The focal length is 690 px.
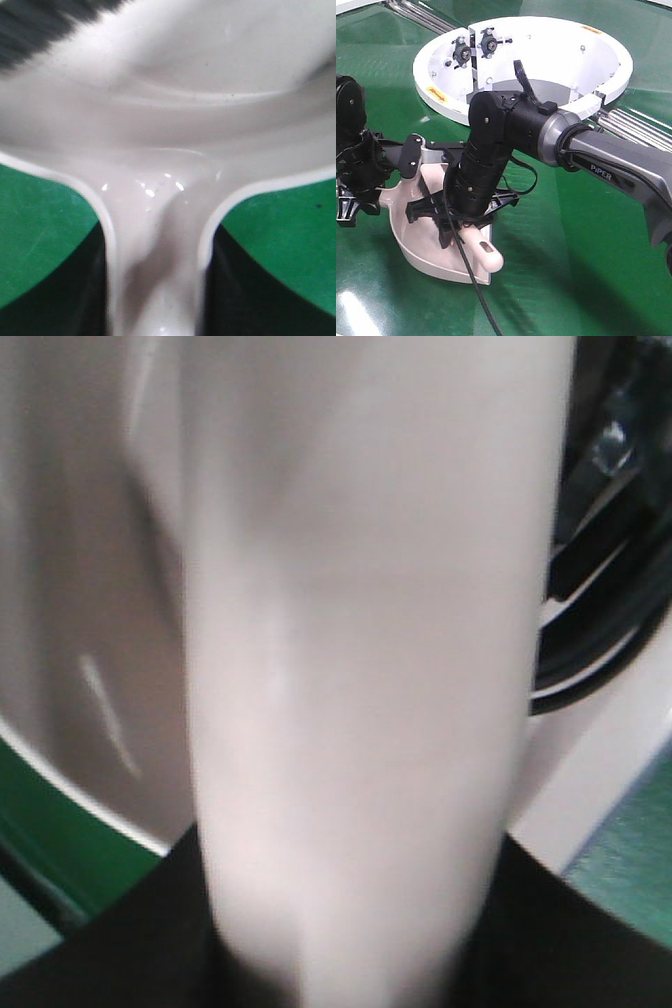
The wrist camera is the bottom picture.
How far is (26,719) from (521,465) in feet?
0.37

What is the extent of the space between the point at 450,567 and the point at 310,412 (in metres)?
0.02

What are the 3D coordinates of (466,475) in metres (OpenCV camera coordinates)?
(0.014, -0.021, 0.073)

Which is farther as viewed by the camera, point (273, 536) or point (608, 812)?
point (608, 812)

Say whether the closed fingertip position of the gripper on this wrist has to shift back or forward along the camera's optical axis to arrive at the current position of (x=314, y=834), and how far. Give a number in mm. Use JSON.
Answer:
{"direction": "back", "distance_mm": 38}

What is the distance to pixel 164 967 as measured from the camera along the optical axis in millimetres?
65

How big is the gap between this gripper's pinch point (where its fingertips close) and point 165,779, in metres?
0.06

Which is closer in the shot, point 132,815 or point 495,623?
point 495,623

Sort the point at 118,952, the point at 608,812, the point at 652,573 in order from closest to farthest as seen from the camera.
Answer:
the point at 118,952
the point at 652,573
the point at 608,812

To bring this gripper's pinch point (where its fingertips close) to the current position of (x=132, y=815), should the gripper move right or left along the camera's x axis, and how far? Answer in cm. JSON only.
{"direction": "left", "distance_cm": 4.4}

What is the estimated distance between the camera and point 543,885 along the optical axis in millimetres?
85

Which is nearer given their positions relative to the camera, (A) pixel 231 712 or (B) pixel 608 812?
(A) pixel 231 712

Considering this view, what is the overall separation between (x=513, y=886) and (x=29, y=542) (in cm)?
11.5

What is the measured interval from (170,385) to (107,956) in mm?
130

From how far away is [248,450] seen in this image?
0.07 meters

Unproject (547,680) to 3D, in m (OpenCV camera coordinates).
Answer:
(0.048, 0.002, 0.157)

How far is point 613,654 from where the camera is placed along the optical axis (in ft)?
0.53

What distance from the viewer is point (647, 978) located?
0.06 m

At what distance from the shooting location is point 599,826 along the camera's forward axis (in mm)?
185

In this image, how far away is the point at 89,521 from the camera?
0.494 feet

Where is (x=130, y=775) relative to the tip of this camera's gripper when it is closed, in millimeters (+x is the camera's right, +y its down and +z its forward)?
(-47, -2, 39)

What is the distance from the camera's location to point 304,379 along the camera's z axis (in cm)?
7.1

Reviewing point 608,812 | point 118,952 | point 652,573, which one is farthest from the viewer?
point 608,812

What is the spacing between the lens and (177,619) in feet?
0.59

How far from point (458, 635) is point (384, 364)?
0.03 meters

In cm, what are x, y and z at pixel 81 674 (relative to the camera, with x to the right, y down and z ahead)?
(-5.7, 0.0, 15.6)

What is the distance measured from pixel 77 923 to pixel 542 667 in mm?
187
